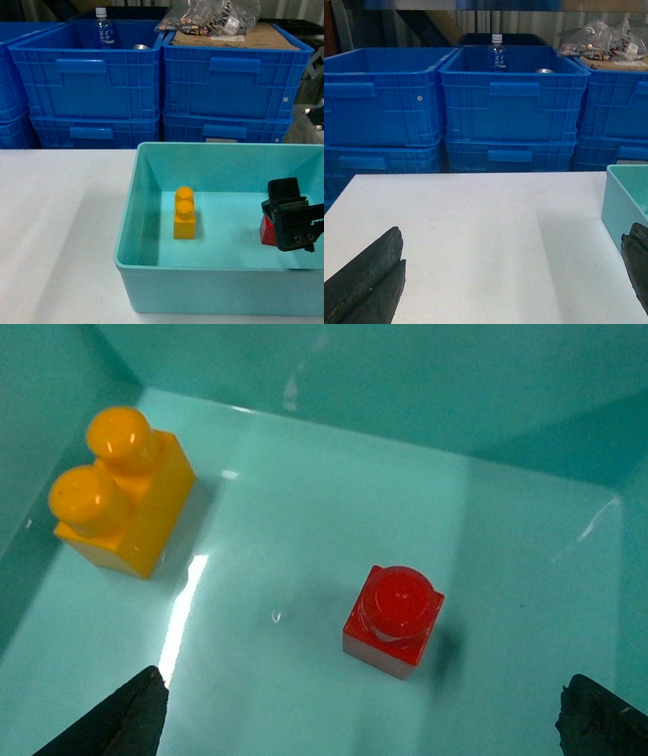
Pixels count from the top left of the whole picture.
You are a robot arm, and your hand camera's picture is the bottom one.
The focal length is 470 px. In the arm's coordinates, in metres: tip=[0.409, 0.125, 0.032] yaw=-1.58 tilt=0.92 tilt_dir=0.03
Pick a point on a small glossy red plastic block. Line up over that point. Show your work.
Small glossy red plastic block: at (394, 620)
Going straight down, the gripper lands at: (352, 714)
Gap right in the picture ~ 0.014 m
Gap up in the picture ~ 0.026 m
Picture right, in the arm's axes = (cos(yaw), sin(yaw)) = (cos(-1.58), sin(-1.58)) = (-0.009, -1.000)
Picture up, in the arm's axes = (-sin(yaw), cos(yaw)) = (1.000, -0.009)
Move = gap right * picture right + gap up * picture up = 0.014 * (-0.009, -1.000) + 0.026 * (1.000, -0.009) = (0.026, -0.014) m
Target = tip + move = (0.409, 0.125) + (0.026, -0.014) = (0.435, 0.111) m
Distance to move = sqrt(0.026**2 + (-0.014)**2) = 0.030 m
Lined up before moving (within 0.02 m)? 0.030 >= 0.02, so no
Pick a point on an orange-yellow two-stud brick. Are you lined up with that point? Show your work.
Orange-yellow two-stud brick: at (122, 503)
Going straight down, the gripper lands at: (352, 714)
Gap right in the picture ~ -0.095 m
Gap up in the picture ~ 0.078 m
Picture right, in the arm's axes = (cos(yaw), sin(yaw)) = (cos(-1.58), sin(-1.58)) = (-0.009, -1.000)
Picture up, in the arm's axes = (-sin(yaw), cos(yaw)) = (1.000, -0.009)
Move = gap right * picture right + gap up * picture up = -0.095 * (-0.009, -1.000) + 0.078 * (1.000, -0.009) = (0.079, 0.094) m
Target = tip + move = (0.409, 0.125) + (0.079, 0.094) = (0.488, 0.219) m
Distance to move = sqrt(0.079**2 + 0.094**2) = 0.123 m
Lined up (within 0.02 m)? 0.123 >= 0.02, so no
